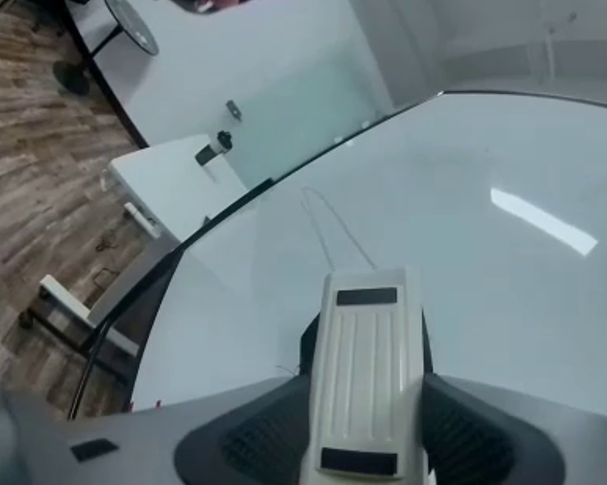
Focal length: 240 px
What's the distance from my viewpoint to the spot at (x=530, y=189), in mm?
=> The depth is 160 mm.
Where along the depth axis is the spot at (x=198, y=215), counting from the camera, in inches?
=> Roughly 36 in from the viewpoint.
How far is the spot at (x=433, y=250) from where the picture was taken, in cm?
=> That's 18 cm.
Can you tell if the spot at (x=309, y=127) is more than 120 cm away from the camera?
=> Yes
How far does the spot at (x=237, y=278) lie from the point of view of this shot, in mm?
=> Its depth is about 353 mm.
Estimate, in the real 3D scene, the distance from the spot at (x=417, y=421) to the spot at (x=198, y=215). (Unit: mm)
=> Roughly 978 mm.
